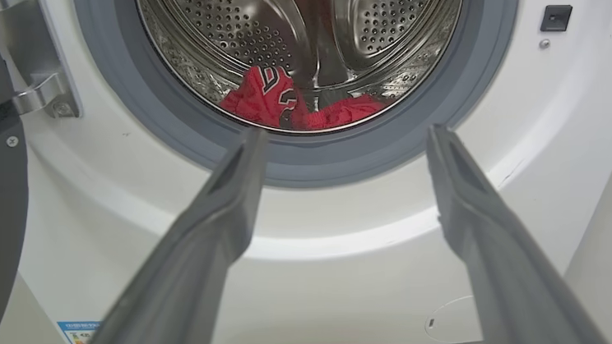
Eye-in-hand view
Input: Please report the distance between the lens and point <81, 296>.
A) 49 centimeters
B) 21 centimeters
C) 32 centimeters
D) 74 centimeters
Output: A
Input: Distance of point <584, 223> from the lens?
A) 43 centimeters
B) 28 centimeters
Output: A
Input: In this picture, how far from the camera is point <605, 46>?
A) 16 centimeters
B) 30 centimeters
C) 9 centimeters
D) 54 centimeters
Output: B
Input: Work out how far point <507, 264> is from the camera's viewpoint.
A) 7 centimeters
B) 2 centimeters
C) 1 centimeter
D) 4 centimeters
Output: A
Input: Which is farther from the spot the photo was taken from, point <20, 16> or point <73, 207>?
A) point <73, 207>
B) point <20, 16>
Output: A
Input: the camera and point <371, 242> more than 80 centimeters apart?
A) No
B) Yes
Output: A
